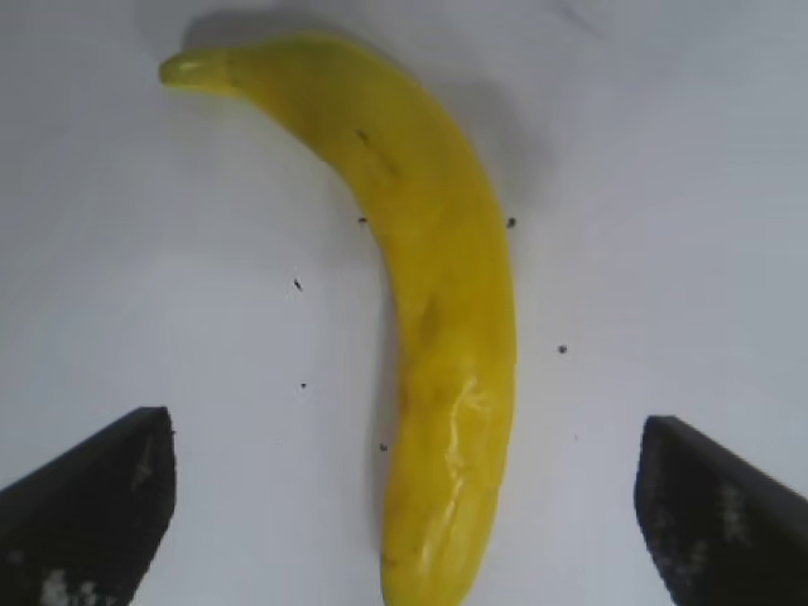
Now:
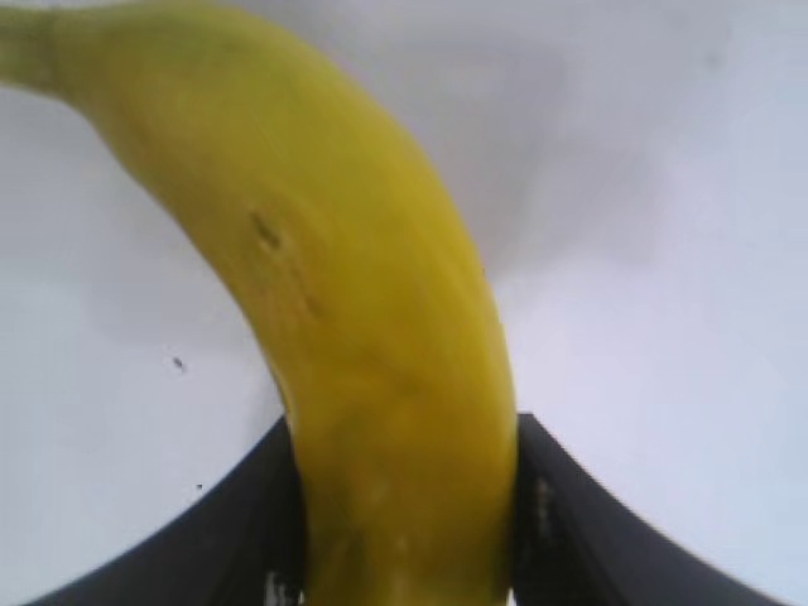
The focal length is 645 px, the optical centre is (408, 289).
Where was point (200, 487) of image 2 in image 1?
[300, 385]
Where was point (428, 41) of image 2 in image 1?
[480, 55]
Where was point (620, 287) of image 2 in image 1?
[616, 233]
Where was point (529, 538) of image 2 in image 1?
on the gripper
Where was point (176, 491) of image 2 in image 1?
[281, 387]
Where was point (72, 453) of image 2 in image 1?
[208, 354]
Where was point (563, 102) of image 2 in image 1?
[572, 98]
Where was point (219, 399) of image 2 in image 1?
[319, 313]
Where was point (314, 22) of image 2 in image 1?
[404, 42]
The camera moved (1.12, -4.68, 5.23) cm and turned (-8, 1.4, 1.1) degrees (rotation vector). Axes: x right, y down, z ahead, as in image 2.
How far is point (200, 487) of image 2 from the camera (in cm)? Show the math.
Same point in image 1: (300, 385)
Lens distortion: small
With the camera's turn undone = (300, 385) rotated by (8, -1.4, -1.1) degrees = (286, 297)
Disparity in y = 297 - 487 = -190 px
Pixels from centre = 297 - 289 = 8 px
Depth = (focal length * move down - pixels from centre * move ahead) / disparity = (645 * (-4.68) - 8 * 5.23) / (-190) = (-3018.6 - 41.84) / (-190) = -3060.44 / (-190) = 16.1 cm
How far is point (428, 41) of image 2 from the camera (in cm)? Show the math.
Same point in image 1: (480, 55)
Lens distortion: small
With the camera's turn undone = (480, 55) rotated by (8, -1.4, -1.1) degrees = (462, -54)
Disparity in y = -54 - 41 = -95 px
Pixels from centre = -54 - 289 = -343 px
Depth = (focal length * move down - pixels from centre * move ahead) / disparity = (645 * (-4.68) - (-343) * 5.23) / (-95) = (-3018.6 - (-1793.89)) / (-95) = -1224.71 / (-95) = 12.9 cm
